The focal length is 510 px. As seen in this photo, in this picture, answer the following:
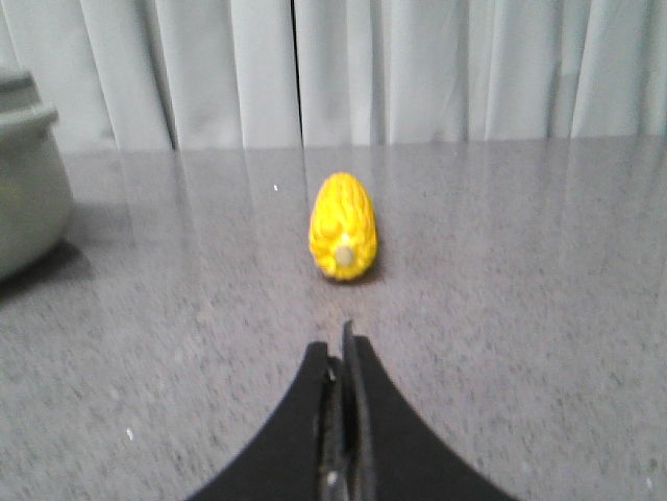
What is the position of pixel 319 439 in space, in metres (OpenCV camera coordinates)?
(-0.002, 0.030, 0.076)

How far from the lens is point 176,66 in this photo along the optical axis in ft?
2.393

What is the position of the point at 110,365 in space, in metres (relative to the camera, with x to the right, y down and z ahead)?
(-0.124, 0.072, 0.292)

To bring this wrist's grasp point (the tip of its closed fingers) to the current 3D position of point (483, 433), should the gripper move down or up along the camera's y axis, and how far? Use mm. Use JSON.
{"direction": "down", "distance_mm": 56}

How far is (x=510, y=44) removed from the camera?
68.6cm

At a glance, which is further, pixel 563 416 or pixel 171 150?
pixel 171 150

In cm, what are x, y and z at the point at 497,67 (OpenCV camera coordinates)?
(22.6, -23.1, 69.9)

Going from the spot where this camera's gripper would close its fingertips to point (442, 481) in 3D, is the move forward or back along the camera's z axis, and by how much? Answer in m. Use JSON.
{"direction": "back", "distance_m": 0.053}

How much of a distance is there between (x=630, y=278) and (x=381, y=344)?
188mm

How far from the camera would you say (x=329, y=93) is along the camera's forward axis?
28.99 inches

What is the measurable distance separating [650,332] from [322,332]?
0.619 ft

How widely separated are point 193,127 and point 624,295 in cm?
62.2

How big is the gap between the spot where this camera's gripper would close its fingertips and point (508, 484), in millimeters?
131

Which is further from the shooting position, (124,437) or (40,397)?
(40,397)

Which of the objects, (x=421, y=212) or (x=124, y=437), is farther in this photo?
(x=421, y=212)

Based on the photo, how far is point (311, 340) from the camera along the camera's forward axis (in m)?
0.305

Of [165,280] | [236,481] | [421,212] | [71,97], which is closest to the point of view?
[236,481]

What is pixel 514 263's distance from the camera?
384 mm

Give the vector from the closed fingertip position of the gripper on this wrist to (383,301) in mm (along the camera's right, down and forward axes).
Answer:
(32, 10, 227)

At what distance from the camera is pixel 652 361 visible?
0.272 m

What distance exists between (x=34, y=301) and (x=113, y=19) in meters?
0.485

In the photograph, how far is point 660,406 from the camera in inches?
9.51

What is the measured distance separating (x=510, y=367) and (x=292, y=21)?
1.913ft

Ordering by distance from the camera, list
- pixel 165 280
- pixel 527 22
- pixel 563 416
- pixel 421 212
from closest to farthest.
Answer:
pixel 563 416, pixel 165 280, pixel 421 212, pixel 527 22

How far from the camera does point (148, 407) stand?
0.850 feet

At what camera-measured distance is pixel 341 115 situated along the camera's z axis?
0.751m

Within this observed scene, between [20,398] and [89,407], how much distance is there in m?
0.042
